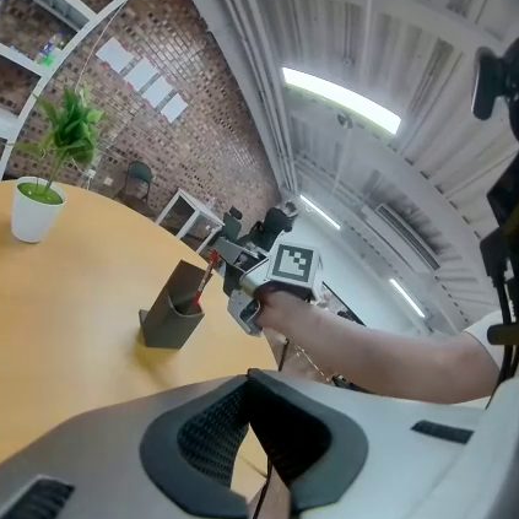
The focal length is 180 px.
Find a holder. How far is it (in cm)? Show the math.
Location: (172, 322)
Opposite edges: (159, 294), (196, 324)
Size in pixels = sqrt((196 - 159)^2 + (324 - 294)^2) = 48 px
True size: about 8.1 cm
Distance = focal length * true size / size in pixels = 180 * 8.1 / 48 = 30.4 cm
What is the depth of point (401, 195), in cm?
190.7
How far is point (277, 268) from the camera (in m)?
0.25
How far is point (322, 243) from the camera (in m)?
3.94
